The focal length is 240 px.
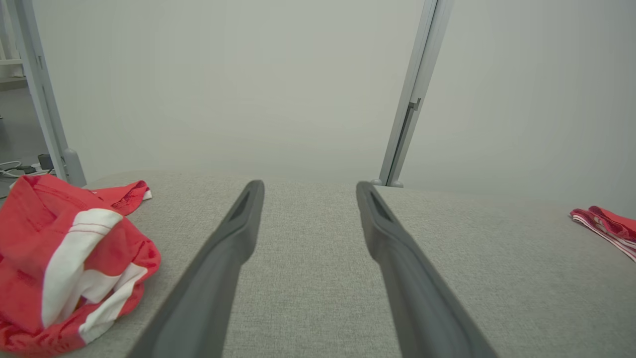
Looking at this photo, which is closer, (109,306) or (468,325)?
(468,325)

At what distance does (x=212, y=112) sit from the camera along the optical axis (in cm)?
67.9

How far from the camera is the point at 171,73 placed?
0.633 meters

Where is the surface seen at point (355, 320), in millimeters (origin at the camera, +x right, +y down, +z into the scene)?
(34, 131, 214)

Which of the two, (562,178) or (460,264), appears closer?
(460,264)

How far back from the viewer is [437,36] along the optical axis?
0.601 metres

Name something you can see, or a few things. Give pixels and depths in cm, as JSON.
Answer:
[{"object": "table", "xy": [521, 278], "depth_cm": 27.6}]

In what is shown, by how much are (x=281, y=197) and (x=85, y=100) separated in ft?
2.288

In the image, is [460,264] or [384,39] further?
[384,39]

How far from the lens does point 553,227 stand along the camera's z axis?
395mm

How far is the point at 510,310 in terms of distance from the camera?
23.7 cm

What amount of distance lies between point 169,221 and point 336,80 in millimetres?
518

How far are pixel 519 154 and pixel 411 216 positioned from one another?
62.3 cm

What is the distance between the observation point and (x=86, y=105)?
2.169ft

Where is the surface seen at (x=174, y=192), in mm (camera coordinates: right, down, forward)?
(-221, 30, 374)

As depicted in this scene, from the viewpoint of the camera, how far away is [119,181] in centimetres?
40.6

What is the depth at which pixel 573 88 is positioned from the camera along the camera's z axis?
2.130 feet

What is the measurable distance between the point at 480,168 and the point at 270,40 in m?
0.727
